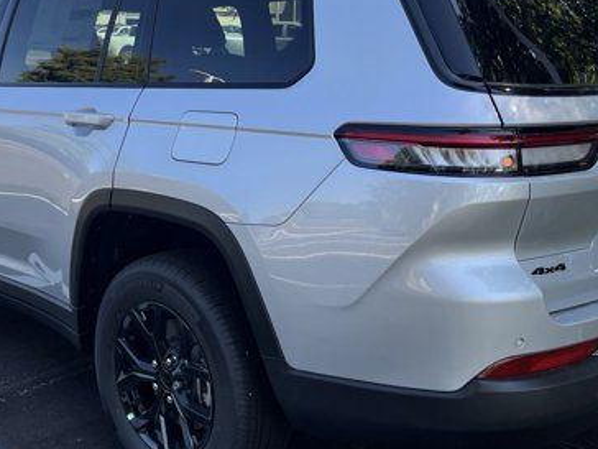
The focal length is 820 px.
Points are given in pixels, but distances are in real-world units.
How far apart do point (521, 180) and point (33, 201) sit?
78.2 inches

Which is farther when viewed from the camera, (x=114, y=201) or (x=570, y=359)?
(x=114, y=201)

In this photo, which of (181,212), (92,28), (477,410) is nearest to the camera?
(477,410)

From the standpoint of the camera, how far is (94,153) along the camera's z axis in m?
2.91

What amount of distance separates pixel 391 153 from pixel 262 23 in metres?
0.73

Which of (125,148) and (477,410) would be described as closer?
(477,410)

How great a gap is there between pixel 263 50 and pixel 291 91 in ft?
0.82

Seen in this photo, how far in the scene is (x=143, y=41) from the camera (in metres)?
2.92

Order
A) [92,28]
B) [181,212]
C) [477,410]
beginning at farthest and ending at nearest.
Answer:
1. [92,28]
2. [181,212]
3. [477,410]

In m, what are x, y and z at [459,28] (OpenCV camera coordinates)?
(0.43, -0.53, 2.20)

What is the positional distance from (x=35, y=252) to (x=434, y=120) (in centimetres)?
191

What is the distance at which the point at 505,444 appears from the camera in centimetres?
226

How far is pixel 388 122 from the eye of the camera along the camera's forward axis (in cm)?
215

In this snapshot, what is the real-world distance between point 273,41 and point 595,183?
1027 mm

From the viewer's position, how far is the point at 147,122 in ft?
8.99

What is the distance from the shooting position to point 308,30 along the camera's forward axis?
2.42m

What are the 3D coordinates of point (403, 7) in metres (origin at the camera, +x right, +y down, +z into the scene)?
(0.29, -0.59, 2.23)

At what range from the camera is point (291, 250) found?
2.31 metres

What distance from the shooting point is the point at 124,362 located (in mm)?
2992

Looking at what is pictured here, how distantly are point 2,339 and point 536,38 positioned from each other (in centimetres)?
317

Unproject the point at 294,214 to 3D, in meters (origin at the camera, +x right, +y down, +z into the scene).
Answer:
(-0.01, -0.03, 2.29)

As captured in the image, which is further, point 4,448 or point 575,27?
point 4,448

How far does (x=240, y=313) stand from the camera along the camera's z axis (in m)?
2.57
